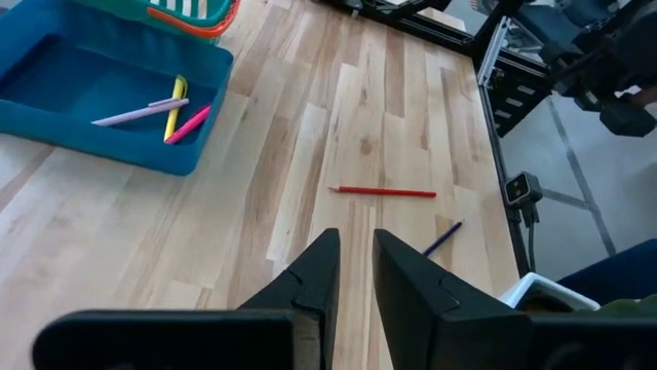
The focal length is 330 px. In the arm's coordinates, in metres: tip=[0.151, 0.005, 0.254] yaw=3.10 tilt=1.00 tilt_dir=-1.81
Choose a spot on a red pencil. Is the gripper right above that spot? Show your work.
Red pencil: at (343, 189)
Spot straight below the gripper: (262, 363)
Error right in the image ≈ 0.088 m
Error up in the image ≈ 0.224 m
Image right, in the arm's axes = (cos(yaw), sin(yaw)) = (cos(3.10), sin(3.10)) = (-0.999, 0.042)
Image up, in the arm's axes = (-sin(yaw), cos(yaw)) = (-0.042, -0.999)
Move = error right · image right + error up · image up = 0.088 · (-0.999, 0.042) + 0.224 · (-0.042, -0.999) = (-0.097, -0.220) m
Goal = tip + move = (0.151, 0.005) + (-0.097, -0.220) = (0.054, -0.215) m
Length of the move = √((-0.097)² + (-0.220)²) = 0.240 m
Lined up (within 0.02 m)? 0.240 ≥ 0.02, so no
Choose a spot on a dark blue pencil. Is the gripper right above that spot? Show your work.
Dark blue pencil: at (457, 225)
Spot straight below the gripper: (262, 363)
Error right in the image ≈ 0.269 m
Error up in the image ≈ 0.196 m
Image right, in the arm's axes = (cos(yaw), sin(yaw)) = (cos(3.10), sin(3.10)) = (-0.999, 0.042)
Image up, in the arm's axes = (-sin(yaw), cos(yaw)) = (-0.042, -0.999)
Move = error right · image right + error up · image up = 0.269 · (-0.999, 0.042) + 0.196 · (-0.042, -0.999) = (-0.277, -0.185) m
Goal = tip + move = (0.151, 0.005) + (-0.277, -0.185) = (-0.126, -0.180) m
Length of the move = √((-0.277)² + (-0.185)²) = 0.333 m
Lined up (within 0.02 m)? 0.333 ≥ 0.02, so no
